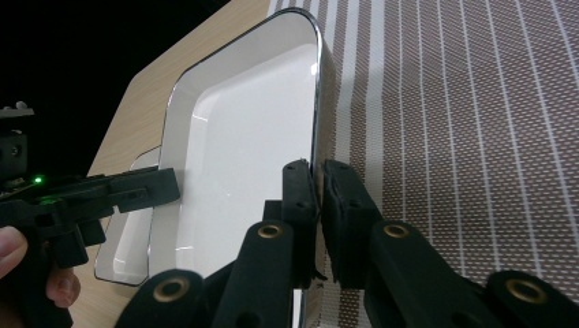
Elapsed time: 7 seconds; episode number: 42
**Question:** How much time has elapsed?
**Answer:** 7 seconds

**Question:** Depth check: which is nearer the camera, the surface at (333, 40) or the mat at (466, 137)?
**Answer:** mat at (466, 137)

**Question:** Roughly how far is the mat at (466, 137) from the tray at (247, 144) in the actual scene (cm)? Leave out the unit.
**Answer:** 12.1

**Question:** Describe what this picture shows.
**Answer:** A black gripper holds the dark rim of a white tray beside a striped woven mat, with another white tray, part of a second black gripper and someone's fingers on the left.

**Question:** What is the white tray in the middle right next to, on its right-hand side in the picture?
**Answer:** A striped woven mat

**Question:** How far off is the surface at (242, 220) from whoever took this picture (cm)? Leave out the unit.
**Answer:** 16.9

